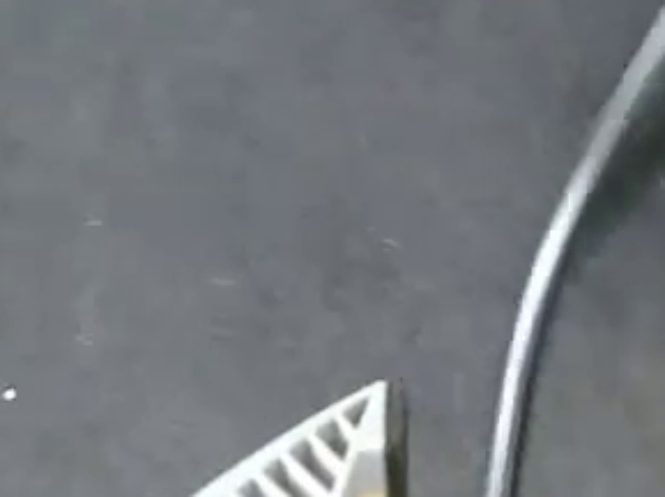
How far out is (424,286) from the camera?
19.3 centimetres

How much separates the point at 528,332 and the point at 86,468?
3.81 inches

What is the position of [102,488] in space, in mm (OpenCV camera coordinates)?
(-46, 49, 219)

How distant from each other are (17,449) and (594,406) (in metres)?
0.122

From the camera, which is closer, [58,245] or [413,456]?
[413,456]

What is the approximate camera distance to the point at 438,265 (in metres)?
0.192

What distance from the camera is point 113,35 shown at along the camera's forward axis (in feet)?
0.720

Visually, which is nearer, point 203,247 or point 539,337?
point 539,337

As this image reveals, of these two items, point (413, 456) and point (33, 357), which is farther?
point (33, 357)

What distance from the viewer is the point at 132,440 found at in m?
0.217

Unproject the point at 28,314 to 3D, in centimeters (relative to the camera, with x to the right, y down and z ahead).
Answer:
(-6.2, 1.4, 22.7)

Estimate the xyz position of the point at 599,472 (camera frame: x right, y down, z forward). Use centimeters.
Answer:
(4.7, 4.0, 18.0)

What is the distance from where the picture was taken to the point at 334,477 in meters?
0.113

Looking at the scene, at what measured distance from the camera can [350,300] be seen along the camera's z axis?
0.199m

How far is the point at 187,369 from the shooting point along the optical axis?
21.2cm

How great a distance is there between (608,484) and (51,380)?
0.380 feet

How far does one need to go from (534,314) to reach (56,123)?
108mm

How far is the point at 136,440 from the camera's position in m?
0.216

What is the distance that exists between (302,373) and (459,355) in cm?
3.1

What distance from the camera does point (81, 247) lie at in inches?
8.74
